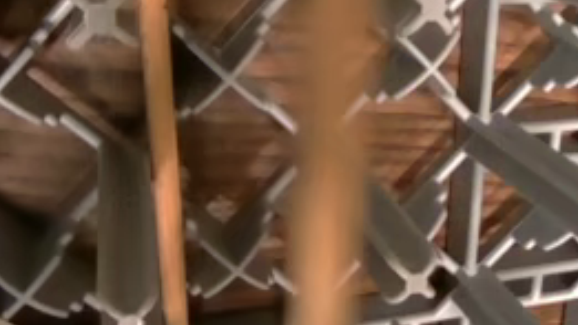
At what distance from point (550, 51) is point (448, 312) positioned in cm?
9.0

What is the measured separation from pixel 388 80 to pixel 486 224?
0.217ft

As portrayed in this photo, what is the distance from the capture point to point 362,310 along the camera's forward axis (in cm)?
23.0

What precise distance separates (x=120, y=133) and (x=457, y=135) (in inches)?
3.87

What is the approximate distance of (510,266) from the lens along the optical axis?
0.236 meters

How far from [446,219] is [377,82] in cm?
5.5

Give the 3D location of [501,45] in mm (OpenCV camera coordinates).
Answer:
(63, -35, 208)

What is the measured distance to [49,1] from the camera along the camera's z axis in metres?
0.191

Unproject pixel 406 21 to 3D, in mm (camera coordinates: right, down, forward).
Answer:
(21, -26, 128)

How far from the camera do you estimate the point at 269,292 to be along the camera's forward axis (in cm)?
22.8

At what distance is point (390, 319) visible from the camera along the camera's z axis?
0.230m

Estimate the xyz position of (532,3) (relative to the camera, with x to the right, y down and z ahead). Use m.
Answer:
(0.070, -0.046, 0.199)

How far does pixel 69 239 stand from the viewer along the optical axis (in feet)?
0.684

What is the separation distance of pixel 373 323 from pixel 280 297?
3.1 cm

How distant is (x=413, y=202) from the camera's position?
0.221 meters

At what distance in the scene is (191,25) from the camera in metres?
0.198

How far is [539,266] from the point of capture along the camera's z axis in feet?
0.778

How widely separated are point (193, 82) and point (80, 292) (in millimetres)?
70
